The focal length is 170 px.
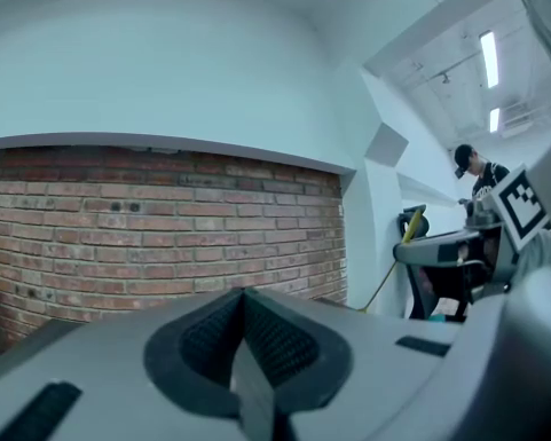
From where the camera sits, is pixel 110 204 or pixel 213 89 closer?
pixel 110 204

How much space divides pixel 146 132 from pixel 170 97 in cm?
16.8

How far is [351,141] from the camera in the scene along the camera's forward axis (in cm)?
92.9

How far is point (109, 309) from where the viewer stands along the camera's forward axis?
15.99 inches

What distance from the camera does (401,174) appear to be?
1.223 meters

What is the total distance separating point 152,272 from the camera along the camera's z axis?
1.657 ft

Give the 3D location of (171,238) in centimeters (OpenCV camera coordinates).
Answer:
(-37.0, 7.2, 54.9)

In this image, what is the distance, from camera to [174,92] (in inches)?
18.00

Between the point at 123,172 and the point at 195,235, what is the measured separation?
366 mm

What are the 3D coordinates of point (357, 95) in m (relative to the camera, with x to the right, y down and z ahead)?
(0.505, -0.703, 0.831)

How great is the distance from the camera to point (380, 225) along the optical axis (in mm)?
889

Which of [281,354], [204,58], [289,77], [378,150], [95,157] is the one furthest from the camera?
[378,150]

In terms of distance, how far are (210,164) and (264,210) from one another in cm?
30.3

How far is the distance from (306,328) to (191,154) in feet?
2.329

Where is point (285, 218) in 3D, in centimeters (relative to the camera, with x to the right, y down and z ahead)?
(4.8, -1.0, 81.1)

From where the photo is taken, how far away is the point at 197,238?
0.598m

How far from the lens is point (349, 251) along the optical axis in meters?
0.995

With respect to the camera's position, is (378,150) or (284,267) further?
(378,150)

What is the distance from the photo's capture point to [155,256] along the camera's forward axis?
20.24 inches

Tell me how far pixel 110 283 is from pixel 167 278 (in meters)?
0.211

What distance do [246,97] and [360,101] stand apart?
0.669 meters

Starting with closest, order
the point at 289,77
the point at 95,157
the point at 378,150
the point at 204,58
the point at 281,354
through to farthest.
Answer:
the point at 281,354
the point at 95,157
the point at 204,58
the point at 289,77
the point at 378,150
